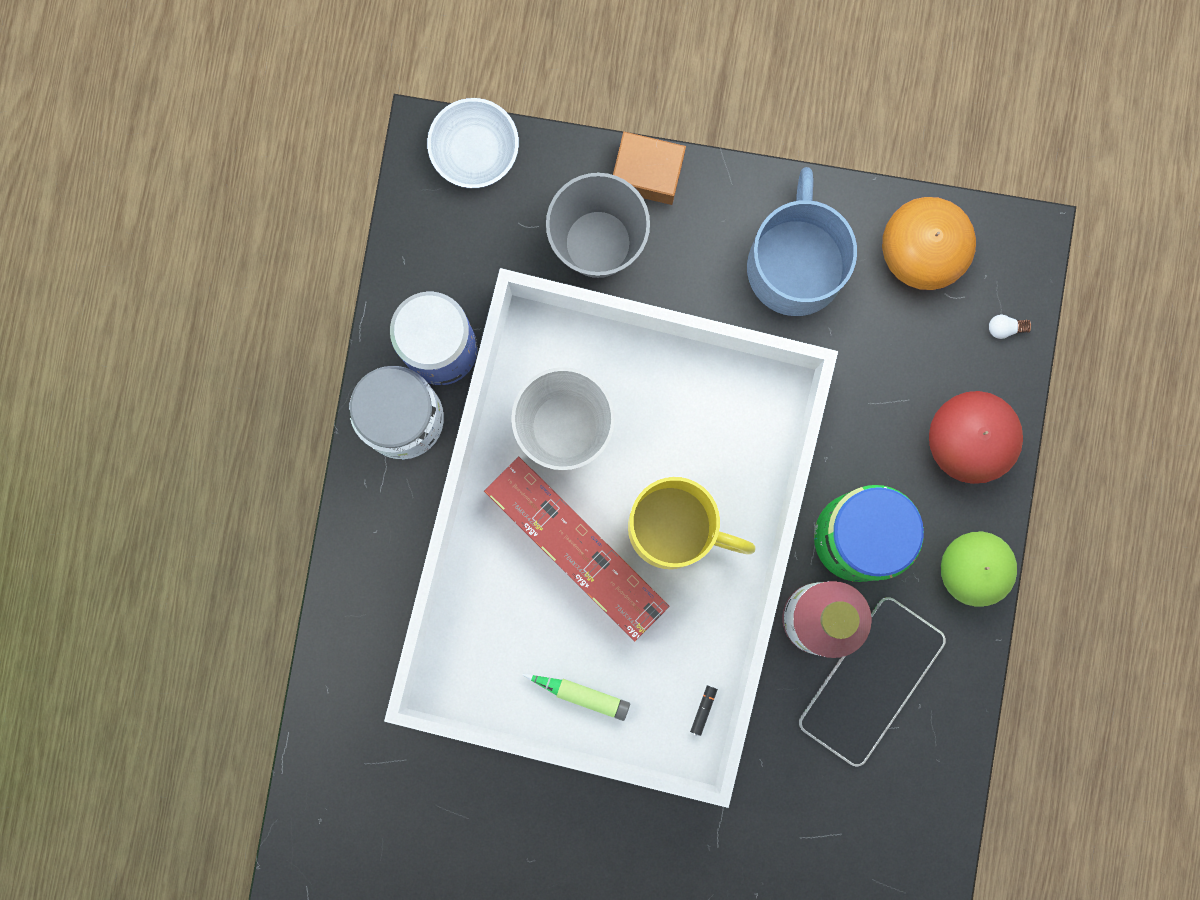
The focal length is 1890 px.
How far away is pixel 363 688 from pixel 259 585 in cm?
79.2

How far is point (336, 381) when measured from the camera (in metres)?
2.46

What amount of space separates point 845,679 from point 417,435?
435 mm

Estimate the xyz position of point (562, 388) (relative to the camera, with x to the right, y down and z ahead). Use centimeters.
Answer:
(-3.3, -5.4, 167.0)

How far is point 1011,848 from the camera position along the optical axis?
94.77 inches

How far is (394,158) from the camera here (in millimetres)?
1715

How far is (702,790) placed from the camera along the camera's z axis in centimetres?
159.5

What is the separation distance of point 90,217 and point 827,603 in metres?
1.33

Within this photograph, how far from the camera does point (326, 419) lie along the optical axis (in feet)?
8.04

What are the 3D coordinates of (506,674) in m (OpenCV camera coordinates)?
(-0.083, 0.199, 1.675)

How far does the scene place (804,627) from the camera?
5.117 ft

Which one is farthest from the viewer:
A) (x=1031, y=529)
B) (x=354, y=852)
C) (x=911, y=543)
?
(x=1031, y=529)

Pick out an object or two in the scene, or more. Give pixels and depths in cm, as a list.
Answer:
- bulb (1007, 326): 168.2 cm
- box (576, 548): 164.5 cm

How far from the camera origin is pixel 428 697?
1.67 m

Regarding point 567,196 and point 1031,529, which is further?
point 1031,529

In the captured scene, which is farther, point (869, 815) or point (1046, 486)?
point (1046, 486)

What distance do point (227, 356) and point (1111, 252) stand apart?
116.1 cm

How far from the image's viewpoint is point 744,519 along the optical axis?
5.531 feet
